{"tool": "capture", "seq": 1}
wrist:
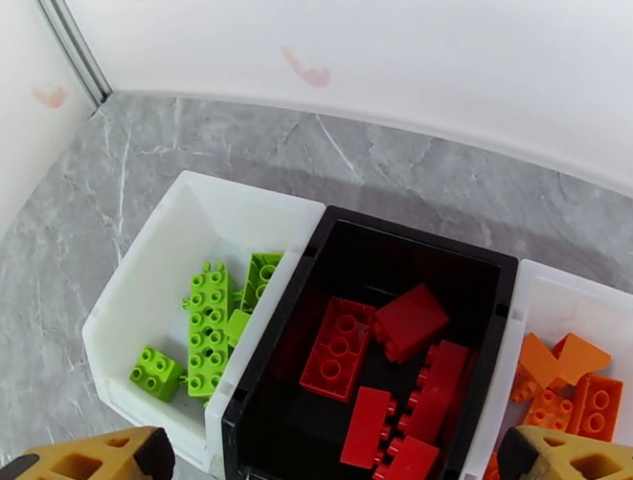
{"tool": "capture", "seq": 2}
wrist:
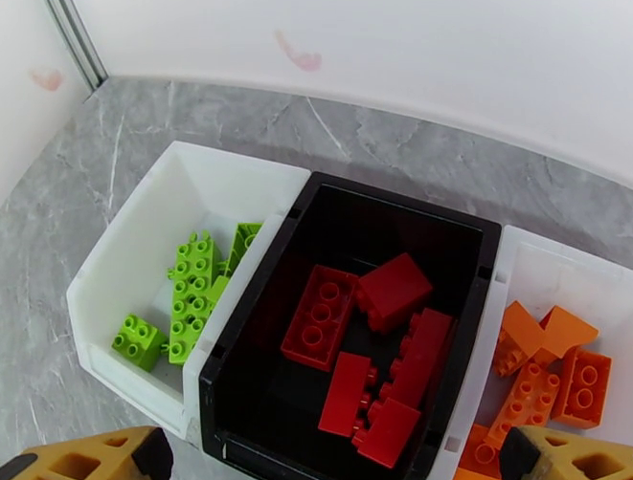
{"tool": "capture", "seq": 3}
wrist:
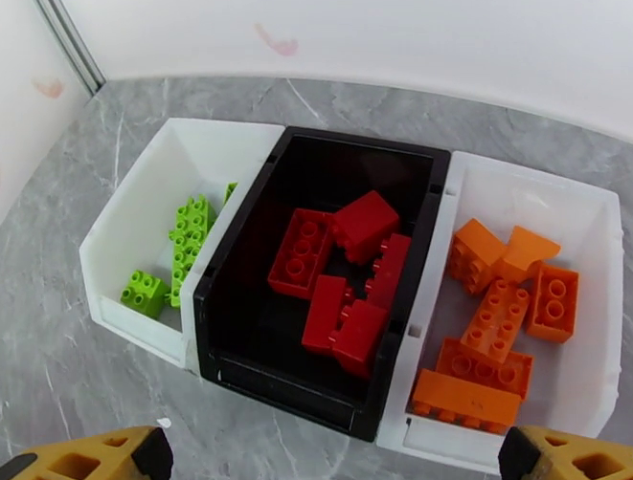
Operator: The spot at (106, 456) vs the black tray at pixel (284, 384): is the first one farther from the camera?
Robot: No
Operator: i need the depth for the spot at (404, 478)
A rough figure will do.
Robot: About 22 cm
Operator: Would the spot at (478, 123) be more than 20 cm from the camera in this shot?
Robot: Yes
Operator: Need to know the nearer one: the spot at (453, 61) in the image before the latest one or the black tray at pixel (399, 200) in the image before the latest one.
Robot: The black tray at pixel (399, 200) in the image before the latest one
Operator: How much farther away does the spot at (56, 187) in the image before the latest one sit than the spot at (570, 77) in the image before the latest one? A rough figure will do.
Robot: About 14 cm
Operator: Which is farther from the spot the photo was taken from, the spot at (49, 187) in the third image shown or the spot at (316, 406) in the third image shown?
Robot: The spot at (49, 187) in the third image shown
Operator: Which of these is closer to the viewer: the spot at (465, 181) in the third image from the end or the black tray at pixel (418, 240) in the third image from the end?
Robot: The black tray at pixel (418, 240) in the third image from the end
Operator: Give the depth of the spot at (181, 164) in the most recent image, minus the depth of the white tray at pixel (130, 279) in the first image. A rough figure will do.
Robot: 9 cm
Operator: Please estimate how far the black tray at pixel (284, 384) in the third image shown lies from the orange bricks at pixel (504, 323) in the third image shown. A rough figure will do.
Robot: About 14 cm
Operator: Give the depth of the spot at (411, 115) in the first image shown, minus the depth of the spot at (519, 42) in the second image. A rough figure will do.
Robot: 11 cm
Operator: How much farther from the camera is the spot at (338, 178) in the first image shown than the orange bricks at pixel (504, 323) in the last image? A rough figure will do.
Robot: 13 cm
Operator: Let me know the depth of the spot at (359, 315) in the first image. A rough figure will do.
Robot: About 27 cm
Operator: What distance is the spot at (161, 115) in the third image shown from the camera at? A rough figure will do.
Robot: About 48 cm
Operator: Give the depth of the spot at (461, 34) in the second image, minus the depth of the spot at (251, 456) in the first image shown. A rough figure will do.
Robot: 10 cm
